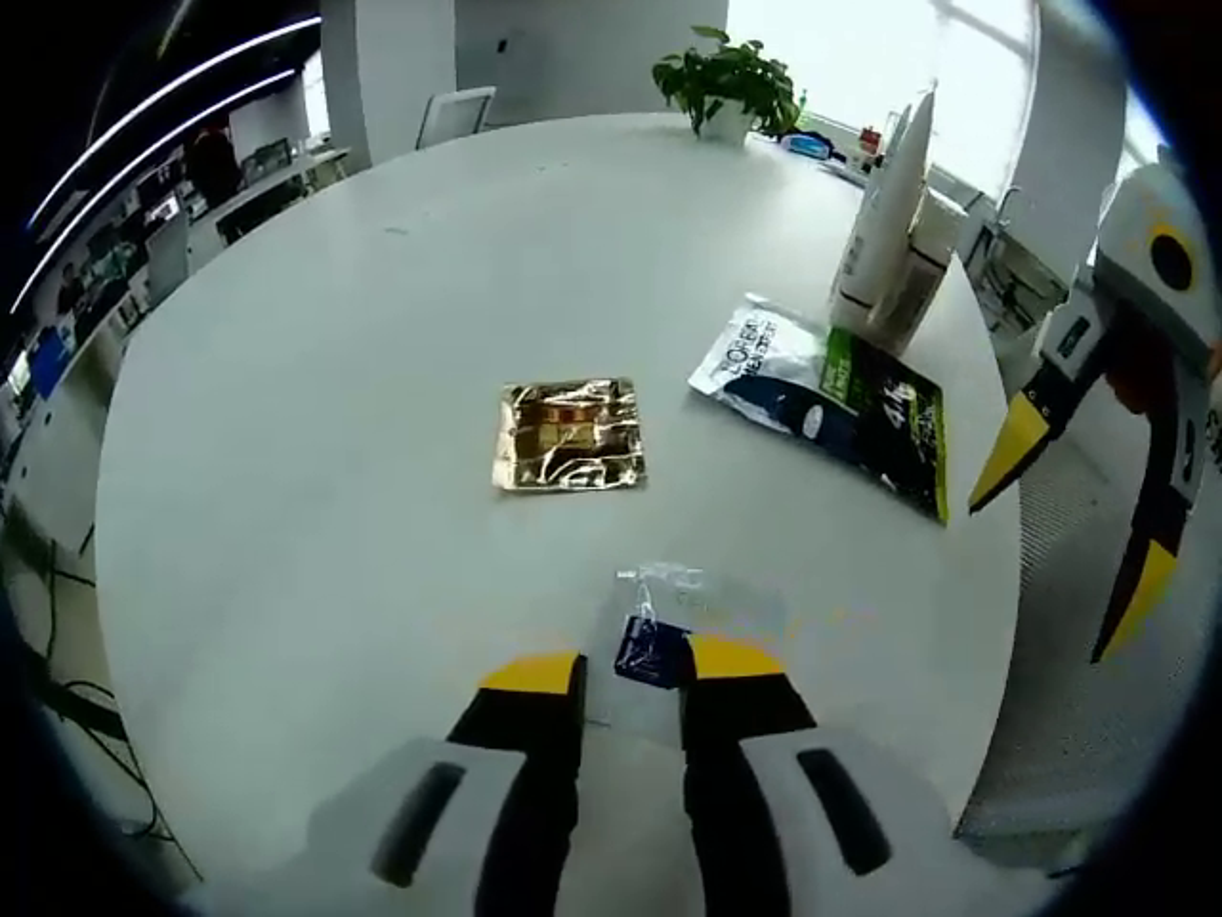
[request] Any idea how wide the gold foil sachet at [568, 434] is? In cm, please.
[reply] 6.4
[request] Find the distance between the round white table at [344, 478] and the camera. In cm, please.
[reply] 15.6
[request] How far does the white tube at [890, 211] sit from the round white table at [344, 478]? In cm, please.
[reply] 32.0
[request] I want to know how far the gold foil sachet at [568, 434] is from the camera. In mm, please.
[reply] 178
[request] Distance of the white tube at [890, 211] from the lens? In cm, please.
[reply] 15.8
